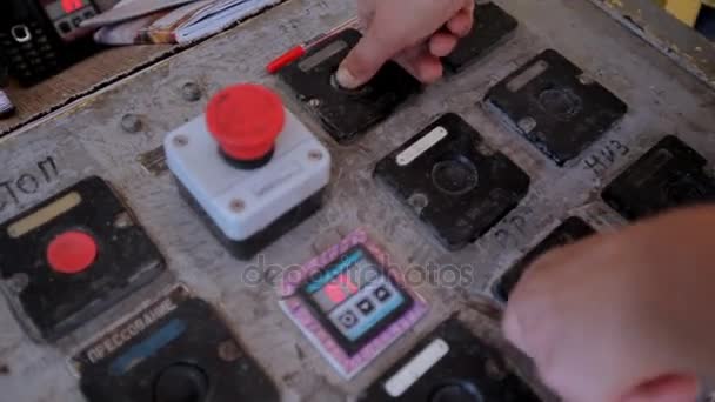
The red round button at (246,120) is how far from the camera (cm)?
=> 58 centimeters
The yellow strip at (44,215) is how far from the camera (cm)?
=> 62 centimeters
Point (240,165) is how far from the camera (cm)?
=> 59 centimeters
Point (252,280) is how far from the camera (cm)?
=> 62 centimeters
Point (260,101) is how far from the camera (cm)?
=> 58 centimeters
Point (61,113) is how far from the camera (cm)?
=> 66 centimeters
Compute the norm of the vector from the yellow strip at (44,215) to the red round button at (246,120). Measure in cm.
=> 13 centimeters
Find the distance between point (260,101) and point (61,113). Measure in cm.
=> 15 centimeters
